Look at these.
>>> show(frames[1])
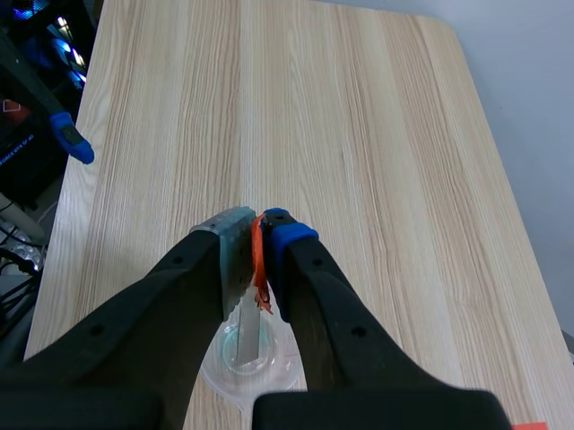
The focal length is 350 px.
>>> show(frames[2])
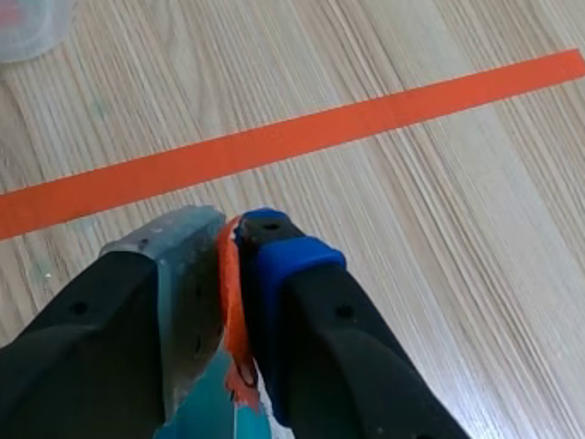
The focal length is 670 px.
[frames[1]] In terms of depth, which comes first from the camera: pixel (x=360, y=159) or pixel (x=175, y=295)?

That's pixel (x=175, y=295).

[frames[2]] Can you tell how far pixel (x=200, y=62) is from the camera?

It's roughly 34.1 cm from the lens.

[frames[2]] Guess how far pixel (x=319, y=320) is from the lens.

It's 9.1 cm away.

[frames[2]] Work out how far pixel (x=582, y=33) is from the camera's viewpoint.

It's roughly 43.3 cm from the lens.

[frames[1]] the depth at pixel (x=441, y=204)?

Roughly 49.0 cm from the viewpoint.

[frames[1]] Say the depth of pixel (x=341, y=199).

The depth is 46.6 cm.

